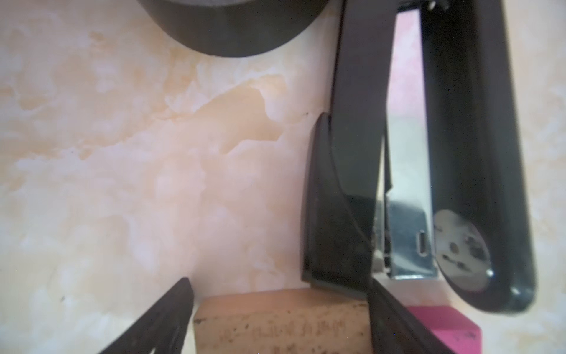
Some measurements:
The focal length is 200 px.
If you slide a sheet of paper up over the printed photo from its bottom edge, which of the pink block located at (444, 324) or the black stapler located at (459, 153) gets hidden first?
the pink block
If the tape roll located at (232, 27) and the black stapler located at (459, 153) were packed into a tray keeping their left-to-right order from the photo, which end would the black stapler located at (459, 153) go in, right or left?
right
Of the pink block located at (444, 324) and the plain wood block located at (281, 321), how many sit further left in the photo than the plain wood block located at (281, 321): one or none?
none
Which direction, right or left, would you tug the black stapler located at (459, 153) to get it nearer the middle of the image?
left
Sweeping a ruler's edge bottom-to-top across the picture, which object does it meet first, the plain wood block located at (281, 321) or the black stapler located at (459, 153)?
the plain wood block
